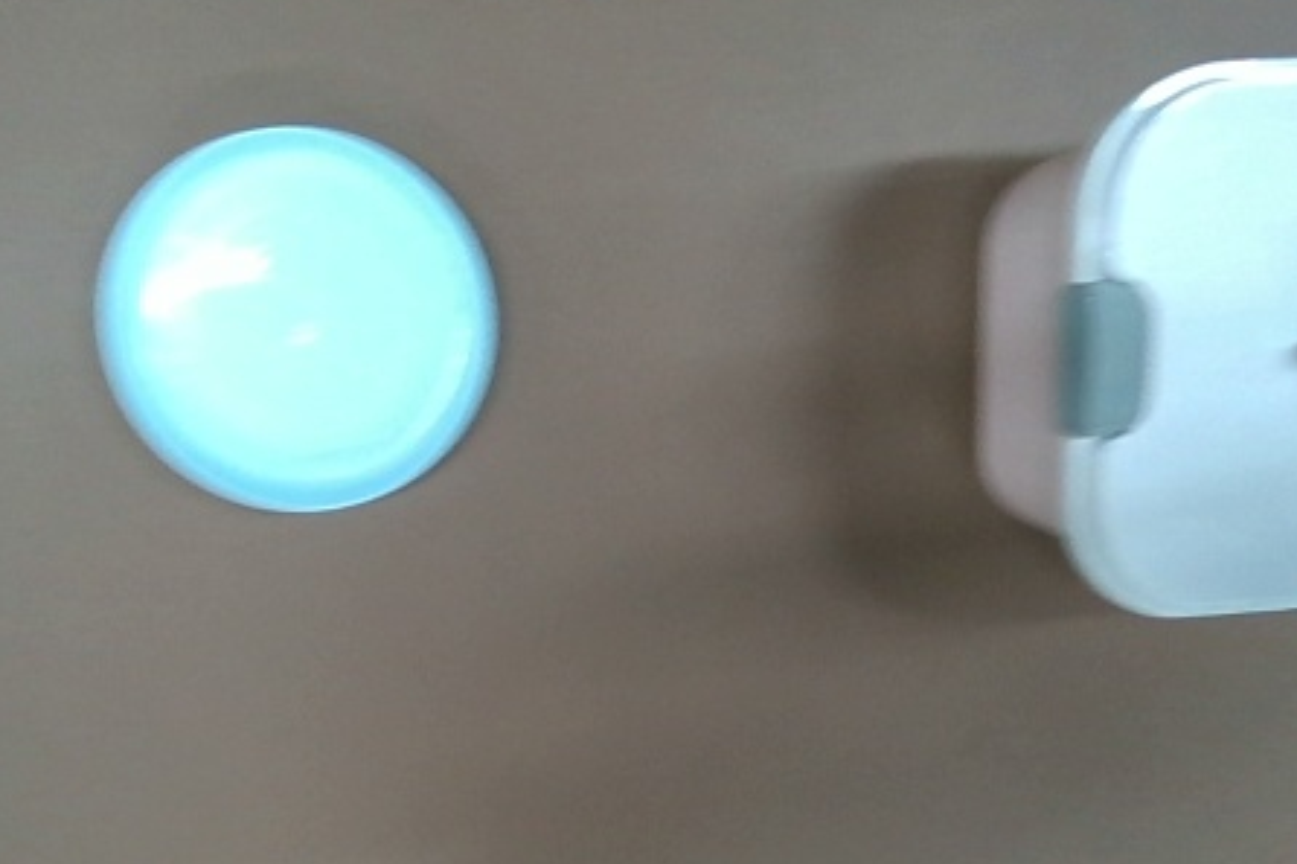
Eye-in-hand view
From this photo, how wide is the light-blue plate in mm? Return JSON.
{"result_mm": 196}
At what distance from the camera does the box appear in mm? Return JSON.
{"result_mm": 488}
